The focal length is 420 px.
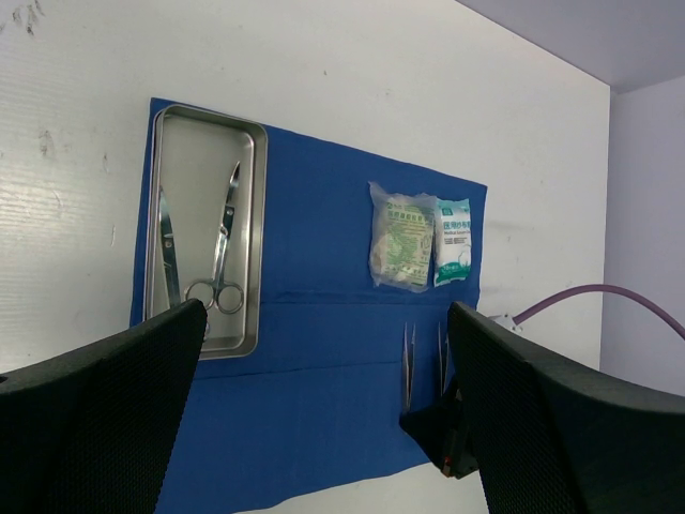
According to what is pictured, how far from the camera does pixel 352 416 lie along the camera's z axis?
0.454m

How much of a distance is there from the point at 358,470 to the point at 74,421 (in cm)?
43.8

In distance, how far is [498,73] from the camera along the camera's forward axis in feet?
1.898

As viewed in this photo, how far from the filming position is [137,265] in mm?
335

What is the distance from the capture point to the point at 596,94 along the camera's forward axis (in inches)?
28.83

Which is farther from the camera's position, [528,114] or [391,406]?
[528,114]

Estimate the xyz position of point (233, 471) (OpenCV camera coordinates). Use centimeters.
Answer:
(-9.8, 19.4, 38.2)

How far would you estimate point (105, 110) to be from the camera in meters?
0.320

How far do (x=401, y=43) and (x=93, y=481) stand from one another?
1.673 feet

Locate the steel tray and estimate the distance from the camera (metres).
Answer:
[202,145], 0.360 metres

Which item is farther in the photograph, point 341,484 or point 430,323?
point 430,323

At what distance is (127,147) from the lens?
1.081ft

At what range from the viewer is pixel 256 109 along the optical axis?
38.7 cm

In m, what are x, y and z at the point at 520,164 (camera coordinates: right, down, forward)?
(0.264, -0.140, 0.612)

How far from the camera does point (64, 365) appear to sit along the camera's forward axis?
8.5cm

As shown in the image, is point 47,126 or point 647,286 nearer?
point 47,126

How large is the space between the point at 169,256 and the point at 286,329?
12.9 centimetres

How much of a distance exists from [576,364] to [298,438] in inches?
14.70
